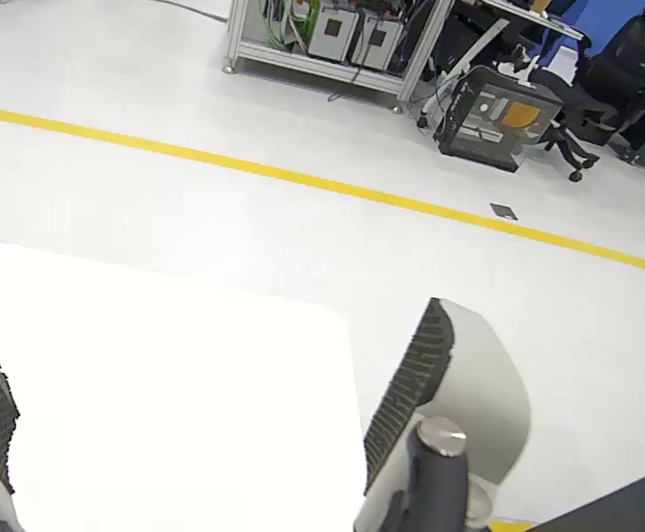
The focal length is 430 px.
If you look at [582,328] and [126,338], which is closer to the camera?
[126,338]

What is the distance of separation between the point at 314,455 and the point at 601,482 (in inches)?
53.12

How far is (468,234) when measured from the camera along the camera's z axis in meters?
2.105

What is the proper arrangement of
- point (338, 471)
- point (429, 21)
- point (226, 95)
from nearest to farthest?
point (338, 471), point (226, 95), point (429, 21)

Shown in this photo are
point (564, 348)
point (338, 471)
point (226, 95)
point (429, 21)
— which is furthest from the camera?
point (429, 21)

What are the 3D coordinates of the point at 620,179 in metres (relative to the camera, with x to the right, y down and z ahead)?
(1.973, -0.564, 3.324)

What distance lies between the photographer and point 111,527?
23.9 centimetres

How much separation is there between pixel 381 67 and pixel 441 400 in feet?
10.185

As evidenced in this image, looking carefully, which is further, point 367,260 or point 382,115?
point 382,115

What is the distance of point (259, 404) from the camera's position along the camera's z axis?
0.349 meters

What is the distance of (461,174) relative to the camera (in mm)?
2584

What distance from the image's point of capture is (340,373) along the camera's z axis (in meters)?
0.402

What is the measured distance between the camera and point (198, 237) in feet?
4.986

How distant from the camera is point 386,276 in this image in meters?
1.684

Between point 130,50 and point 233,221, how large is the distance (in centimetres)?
181.6

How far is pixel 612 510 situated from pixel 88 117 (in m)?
2.275

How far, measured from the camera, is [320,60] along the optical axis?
280.4cm

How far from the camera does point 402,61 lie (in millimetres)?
3000

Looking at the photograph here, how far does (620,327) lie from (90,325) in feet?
6.988

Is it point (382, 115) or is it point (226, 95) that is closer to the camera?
point (226, 95)

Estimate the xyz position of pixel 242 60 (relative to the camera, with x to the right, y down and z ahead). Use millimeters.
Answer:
(-559, -1377, 2980)

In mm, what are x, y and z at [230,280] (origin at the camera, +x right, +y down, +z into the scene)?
(-316, 50, 1412)

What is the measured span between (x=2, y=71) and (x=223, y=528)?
8.932 feet
